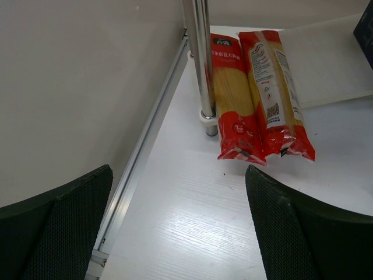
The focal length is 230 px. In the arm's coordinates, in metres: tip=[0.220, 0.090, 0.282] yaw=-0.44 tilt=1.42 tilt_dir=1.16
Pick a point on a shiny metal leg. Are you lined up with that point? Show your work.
Shiny metal leg: at (201, 58)
Going straight down, the gripper lands at: (206, 234)
Gap right in the picture ≈ 0.013 m (measured in the arm's xy plane; from this camera angle, the point appears left of the landing spot)
Gap up in the picture ≈ 0.183 m
Picture right, in the arm's axes = (cos(yaw), sin(yaw)) = (cos(-0.44), sin(-0.44)) = (0.905, -0.426)
Picture up, in the arm's axes = (-sin(yaw), cos(yaw)) = (0.426, 0.905)
Move = gap right × picture right + gap up × picture up = 0.013 × (0.905, -0.426) + 0.183 × (0.426, 0.905) = (0.090, 0.160) m
Target = tip + move = (0.220, 0.090) + (0.090, 0.160) = (0.310, 0.250) m
Length of the move = √(0.090² + 0.160²) = 0.184 m
Lined up (within 0.02 m)? 0.184 ≥ 0.02, so no
